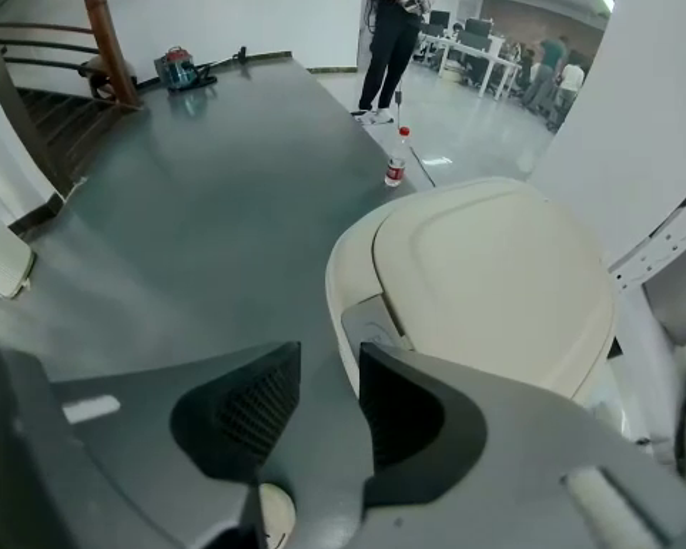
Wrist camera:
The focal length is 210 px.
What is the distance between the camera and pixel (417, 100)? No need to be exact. 2143mm
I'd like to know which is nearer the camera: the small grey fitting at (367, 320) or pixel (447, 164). the small grey fitting at (367, 320)
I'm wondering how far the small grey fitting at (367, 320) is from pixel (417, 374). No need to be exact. 52mm
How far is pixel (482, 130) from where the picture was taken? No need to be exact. 1920mm
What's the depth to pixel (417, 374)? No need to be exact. 74mm
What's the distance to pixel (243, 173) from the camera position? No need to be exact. 762mm
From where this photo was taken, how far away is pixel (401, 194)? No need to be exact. 748mm
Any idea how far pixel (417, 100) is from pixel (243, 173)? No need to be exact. 2646mm
